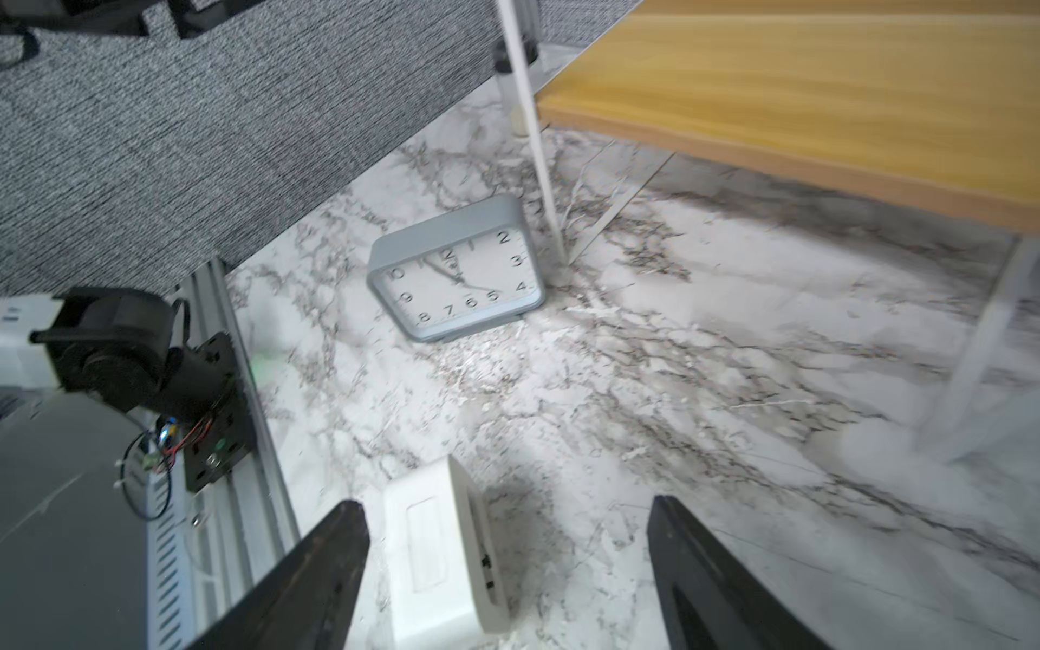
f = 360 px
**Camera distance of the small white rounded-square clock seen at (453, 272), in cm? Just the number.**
32.9

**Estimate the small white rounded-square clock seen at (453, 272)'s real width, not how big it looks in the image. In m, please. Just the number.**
0.149

